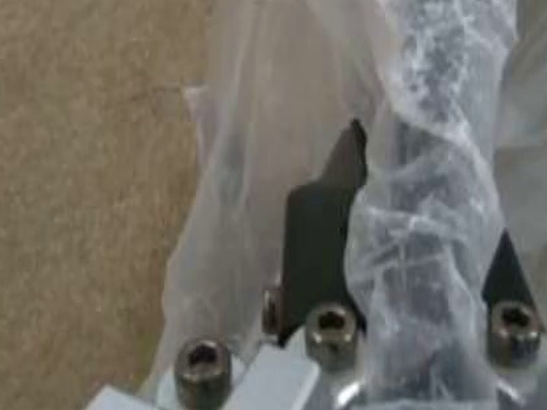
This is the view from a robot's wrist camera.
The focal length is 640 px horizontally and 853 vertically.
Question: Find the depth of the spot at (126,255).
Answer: The spot at (126,255) sits about 14.8 inches away.

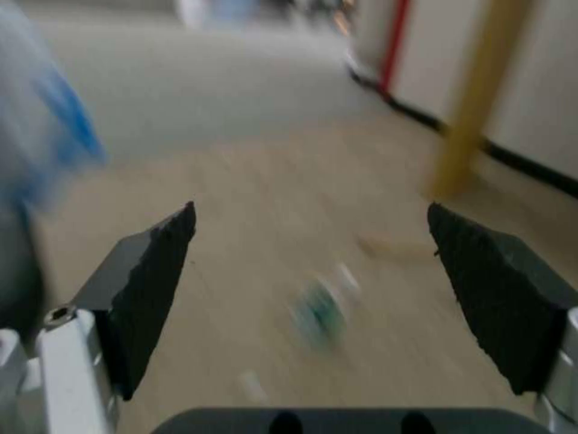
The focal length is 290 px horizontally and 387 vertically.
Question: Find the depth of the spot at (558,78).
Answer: The spot at (558,78) sits about 43.5 inches away.

